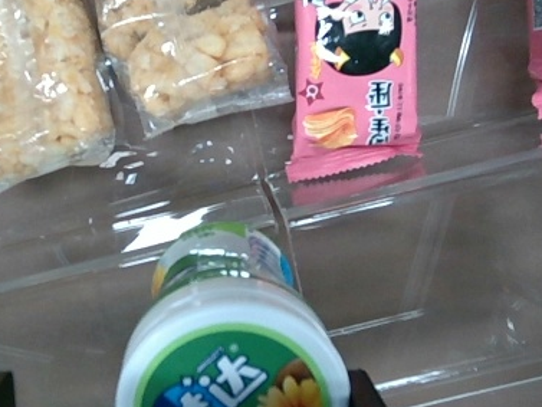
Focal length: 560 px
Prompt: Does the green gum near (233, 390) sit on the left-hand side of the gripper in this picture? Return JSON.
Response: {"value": false}

